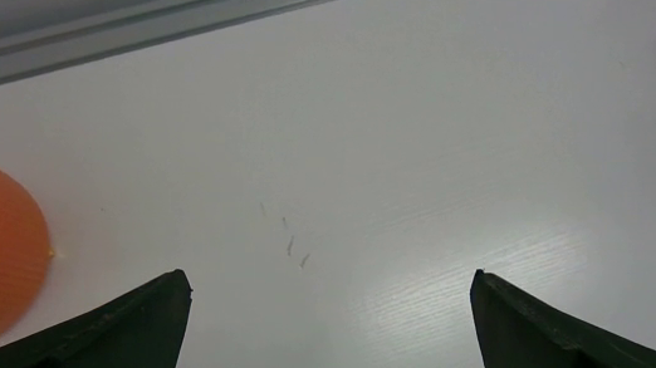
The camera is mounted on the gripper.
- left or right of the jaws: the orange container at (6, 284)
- left
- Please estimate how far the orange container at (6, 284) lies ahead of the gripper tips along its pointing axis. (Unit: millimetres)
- approximately 98 mm
